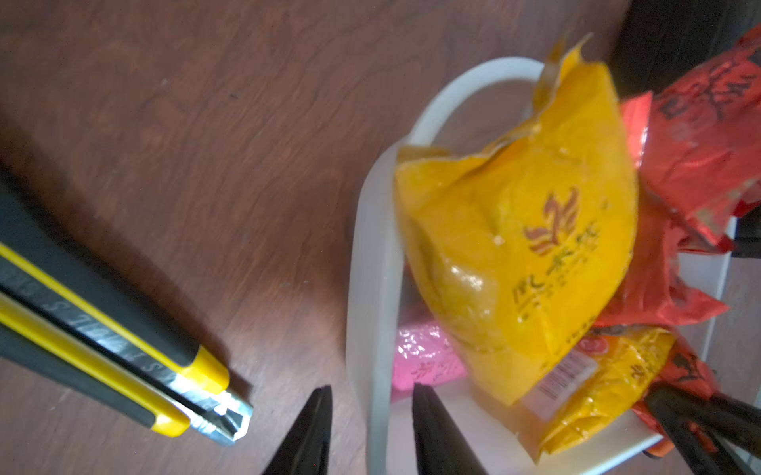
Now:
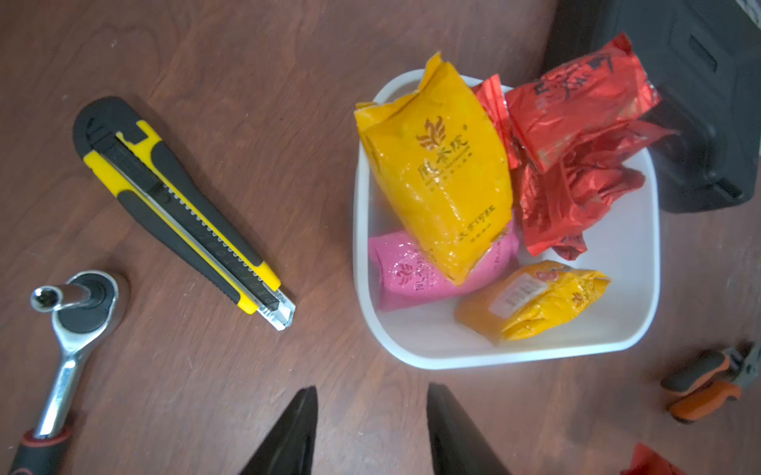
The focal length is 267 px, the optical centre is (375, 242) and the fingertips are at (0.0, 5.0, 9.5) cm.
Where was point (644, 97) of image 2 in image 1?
out of view
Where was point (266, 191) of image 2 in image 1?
[205, 226]
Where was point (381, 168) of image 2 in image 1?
[439, 283]
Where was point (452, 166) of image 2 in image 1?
[567, 275]
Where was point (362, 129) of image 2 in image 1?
[406, 204]
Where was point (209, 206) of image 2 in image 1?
[90, 274]
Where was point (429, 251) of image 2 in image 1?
[484, 383]
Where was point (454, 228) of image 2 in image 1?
[537, 359]
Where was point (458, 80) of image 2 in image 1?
[607, 104]
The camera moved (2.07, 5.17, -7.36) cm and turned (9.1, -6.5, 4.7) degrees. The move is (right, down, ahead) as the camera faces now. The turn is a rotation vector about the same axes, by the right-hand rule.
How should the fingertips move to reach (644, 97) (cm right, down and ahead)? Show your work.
Same point in image 1: out of view, so can't triangulate
Depth ≈ 16.2 cm
Right of the camera ≈ 16.4 cm
Down from the camera ≈ -8.3 cm
From the fingertips = (right, down, depth) - fingertips = (16.4, -8.3, 16.2) - (0.0, 5.0, 9.5) = (16.4, -13.3, 6.7) cm
Between the fingers? no
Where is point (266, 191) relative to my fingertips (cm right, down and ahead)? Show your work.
Same point in image 1: (205, 226)
Lens distortion: small
Corrected for the turn = (205, 226) rotated by (-9.1, 6.5, -4.7) degrees = (245, 280)
Disparity in y = 280 - 191 = 89 px
Pixels from centre = 280 - 242 = 38 px
Depth = (focal length × move down - pixels from centre × move ahead) / disparity = (267 × 5.17 - 38 × (-7.36)) / 89 = (1380.39 - (-279.68)) / 89 = 1660.07 / 89 = 18.7 cm
Right of the camera ≈ -7.7 cm
Down from the camera ≈ -3.3 cm
From the fingertips = (right, down, depth) - fingertips = (-7.7, -3.3, 18.7) - (0.0, 5.0, 9.5) = (-7.7, -8.3, 9.2) cm
Between the fingers? no
